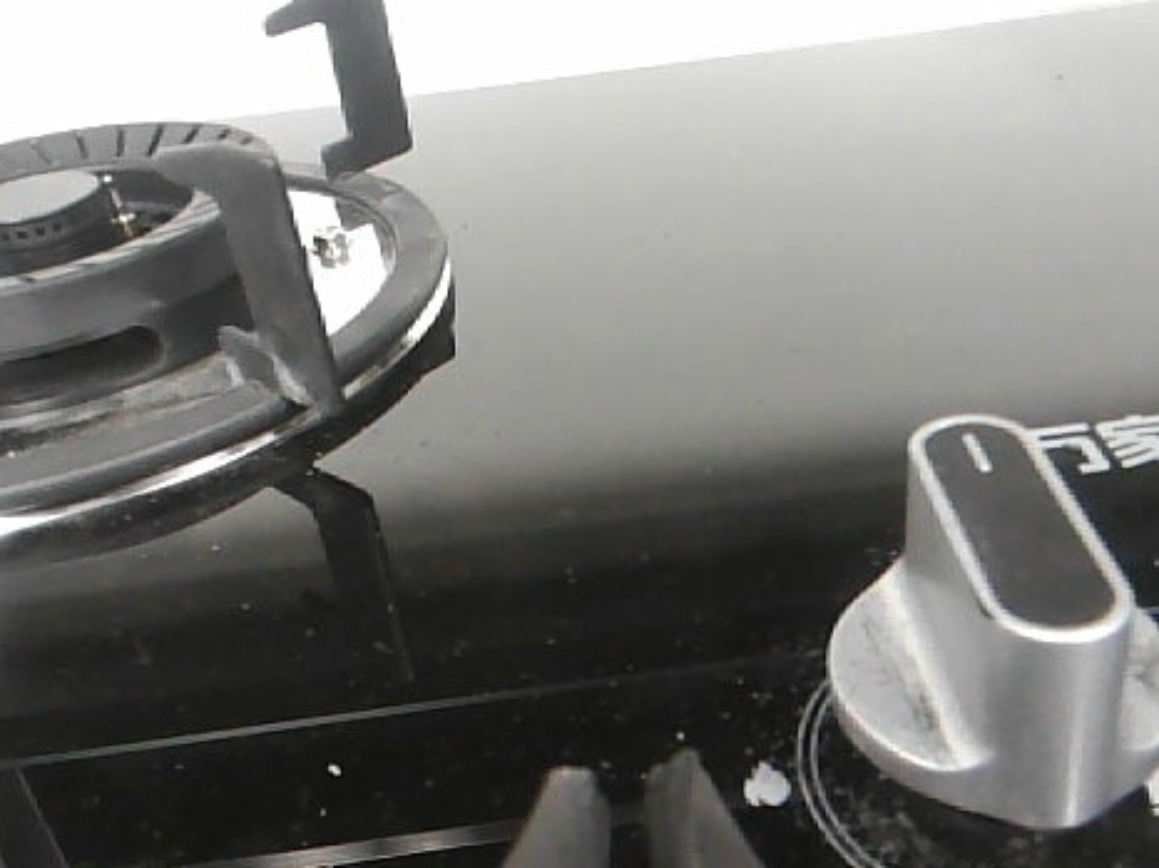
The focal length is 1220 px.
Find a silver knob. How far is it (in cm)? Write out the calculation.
Location: (1003, 677)
Endpoints: (905, 534), (1093, 815)
Apparent size = sqrt((1093 - 905)^2 + (815 - 534)^2) = 338 px
Actual size: about 4.0 cm
Distance = focal length * actual size / apparent size = 1220 * 4.0 / 338 = 14.4 cm
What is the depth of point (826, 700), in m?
0.174
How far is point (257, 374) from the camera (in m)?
0.260
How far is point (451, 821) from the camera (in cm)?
16.6
